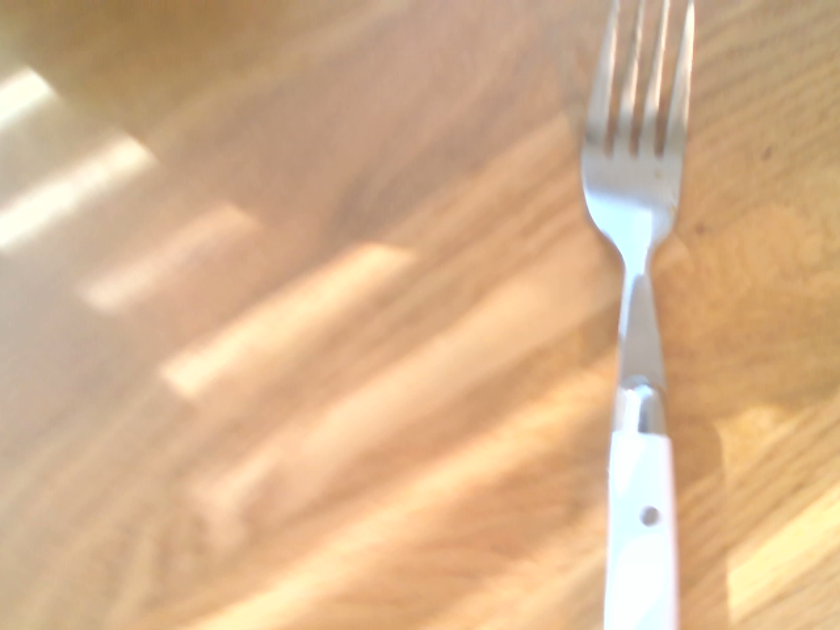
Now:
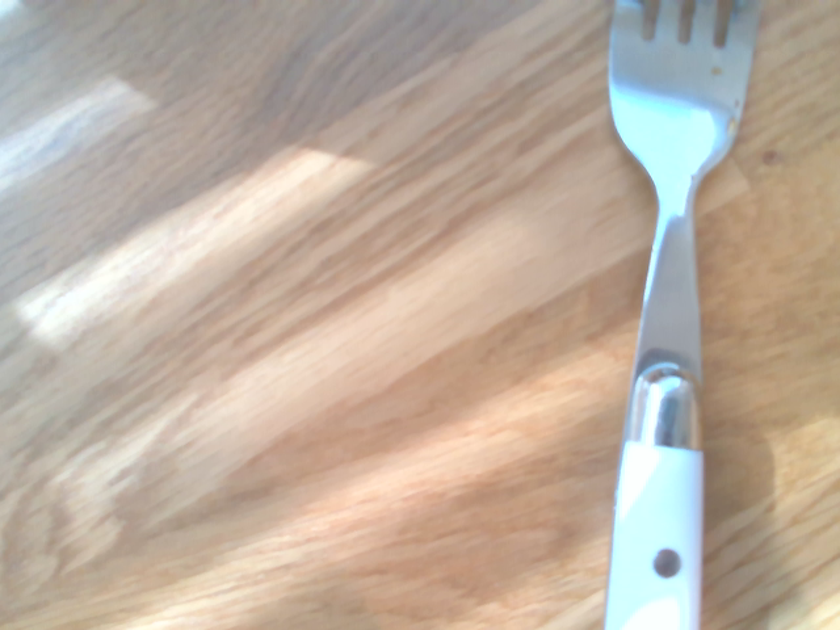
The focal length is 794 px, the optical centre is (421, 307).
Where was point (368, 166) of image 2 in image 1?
[417, 256]
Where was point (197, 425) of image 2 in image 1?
[301, 448]
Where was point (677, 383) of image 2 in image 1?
[648, 390]
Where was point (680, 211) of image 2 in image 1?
[641, 271]
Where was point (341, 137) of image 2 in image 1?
[397, 236]
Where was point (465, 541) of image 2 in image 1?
[504, 520]
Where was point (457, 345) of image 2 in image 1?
[487, 376]
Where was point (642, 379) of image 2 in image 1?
[621, 388]
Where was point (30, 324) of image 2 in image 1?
[174, 384]
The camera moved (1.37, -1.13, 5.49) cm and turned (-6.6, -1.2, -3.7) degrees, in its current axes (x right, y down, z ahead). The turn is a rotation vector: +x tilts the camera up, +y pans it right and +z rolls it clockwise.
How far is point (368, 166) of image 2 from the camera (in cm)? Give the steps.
Same point in image 1: (417, 256)
Lens distortion: small
Without the rotation = (417, 256) rotated by (6.6, 1.2, 3.7) degrees = (440, 163)
Parallax in x = 440 - 368 = 72 px
Pixels from centre = 440 - 421 = 19 px
Depth = (focal length · move right - pixels from centre · move ahead) / parallax = (794 · 1.37 - 19 · 5.49) / 72 = (1087.78 - 104.31) / 72 = 983.47 / 72 = 13.7 cm
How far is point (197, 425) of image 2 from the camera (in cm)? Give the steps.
Same point in image 1: (301, 448)
Lens distortion: small
Without the rotation = (301, 448) rotated by (6.6, 1.2, 3.7) degrees = (314, 348)
Parallax in x = 314 - 197 = 117 px
Pixels from centre = 314 - 421 = -107 px
Depth = (focal length · move right - pixels from centre · move ahead) / parallax = (794 · 1.37 - (-107) · 5.49) / 117 = (1087.78 - (-587.43)) / 117 = 1675.21 / 117 = 14.3 cm
